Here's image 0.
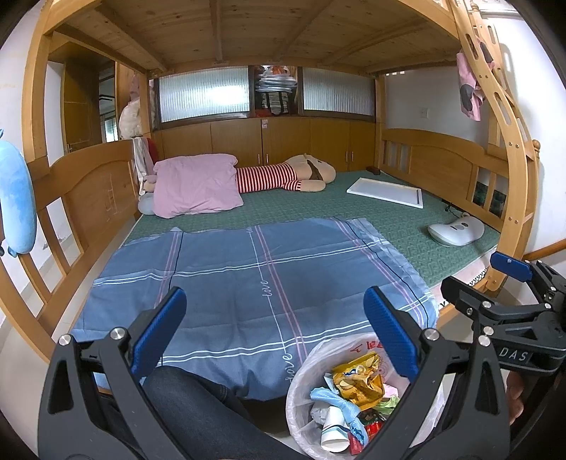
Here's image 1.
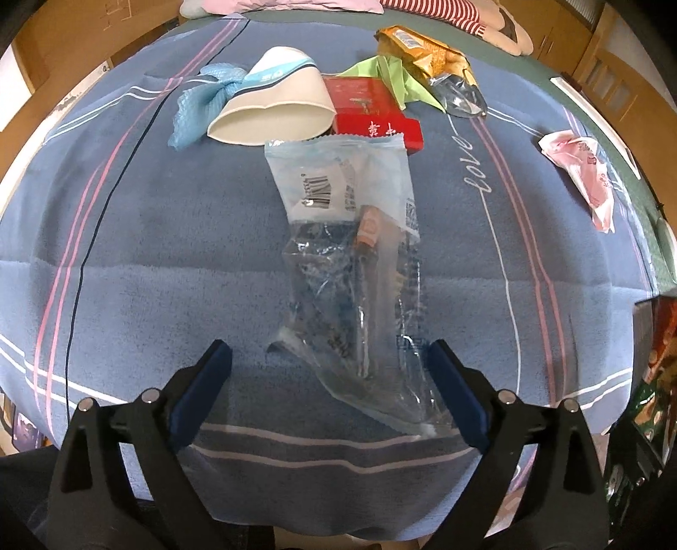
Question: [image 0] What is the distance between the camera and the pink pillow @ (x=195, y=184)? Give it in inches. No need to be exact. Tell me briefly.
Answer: The camera is separated from the pink pillow @ (x=195, y=184) by 44 inches.

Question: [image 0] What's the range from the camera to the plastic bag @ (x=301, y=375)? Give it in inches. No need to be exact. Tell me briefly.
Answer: The camera sees the plastic bag @ (x=301, y=375) at a depth of 13 inches.

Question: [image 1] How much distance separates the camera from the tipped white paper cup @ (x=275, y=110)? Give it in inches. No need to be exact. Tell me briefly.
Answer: The depth of the tipped white paper cup @ (x=275, y=110) is 6 inches.

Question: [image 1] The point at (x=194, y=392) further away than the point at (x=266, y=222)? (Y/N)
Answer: N

